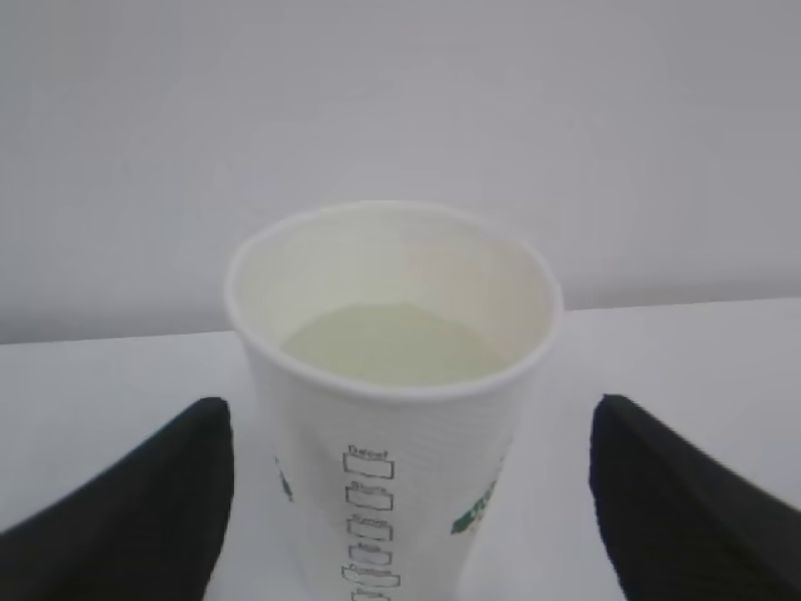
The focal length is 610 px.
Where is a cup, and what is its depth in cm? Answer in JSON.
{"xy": [394, 426], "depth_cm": 12.8}
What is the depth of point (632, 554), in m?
0.09
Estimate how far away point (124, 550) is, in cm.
7.2
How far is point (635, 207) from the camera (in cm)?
34.6
